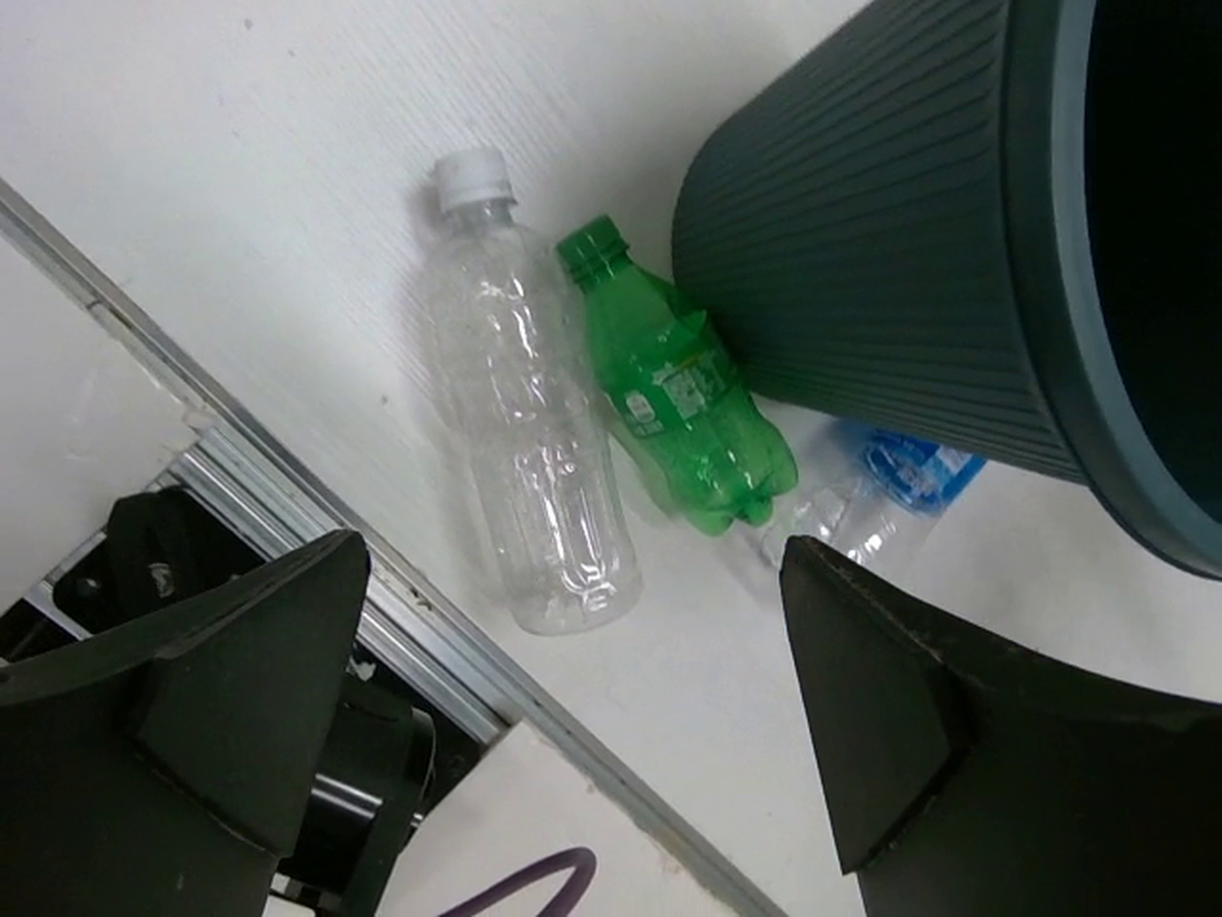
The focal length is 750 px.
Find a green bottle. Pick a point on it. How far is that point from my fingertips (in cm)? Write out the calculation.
Where the fingertips would meet: at (569, 550), depth ≈ 14.9 cm
Green bottle: at (663, 367), depth ≈ 32.8 cm
Ahead = object depth - fingertip depth = 32.8 - 14.9 = 17.9 cm
Right of the fingertips ≈ 3.5 cm
Down from the fingertips ≈ -5.9 cm
Distance = √(ahead² + right² + down²) = √(17.9² + 3.5² + (-5.9)²) = 19.2 cm
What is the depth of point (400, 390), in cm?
34.8
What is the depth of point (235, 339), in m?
0.322
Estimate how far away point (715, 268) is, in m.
0.336
